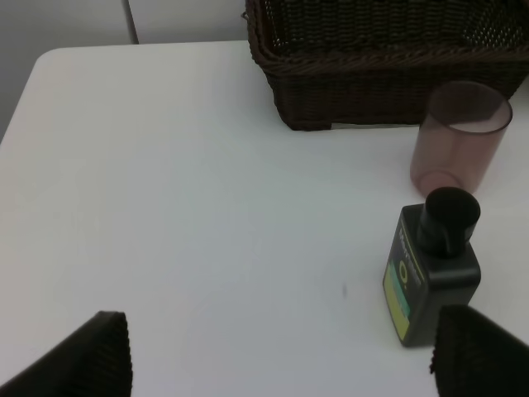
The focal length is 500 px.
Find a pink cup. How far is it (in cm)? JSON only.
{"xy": [459, 136], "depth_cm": 40.8}
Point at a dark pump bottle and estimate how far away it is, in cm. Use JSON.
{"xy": [432, 276], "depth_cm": 31.3}
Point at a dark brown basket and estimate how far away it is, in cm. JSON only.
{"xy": [388, 74], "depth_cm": 47.7}
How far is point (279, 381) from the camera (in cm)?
37.1
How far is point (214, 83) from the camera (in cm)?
60.7
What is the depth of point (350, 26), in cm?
62.6
